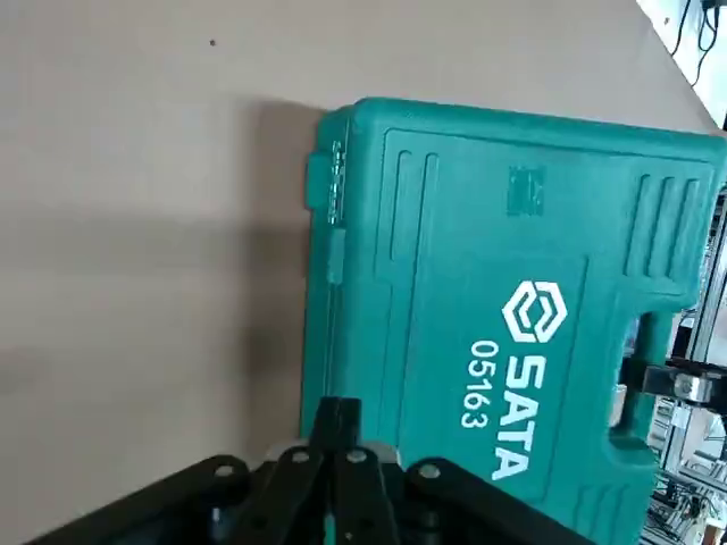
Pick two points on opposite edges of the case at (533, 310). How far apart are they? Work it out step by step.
Real size ≈ 25.5 cm
Opposite edges: (310, 259), (667, 342)
Size in pixels = √((667 − 310)² + (342 − 259)²) = 367 px
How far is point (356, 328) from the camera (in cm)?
21.9
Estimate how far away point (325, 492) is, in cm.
11.4
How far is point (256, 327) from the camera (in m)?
0.308
